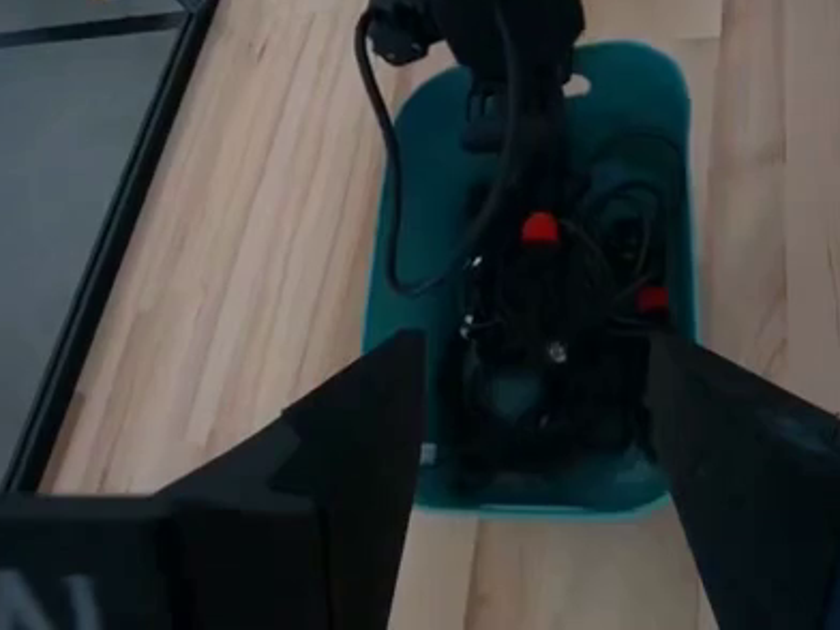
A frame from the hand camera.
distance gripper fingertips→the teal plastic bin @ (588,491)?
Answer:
~31.3cm.
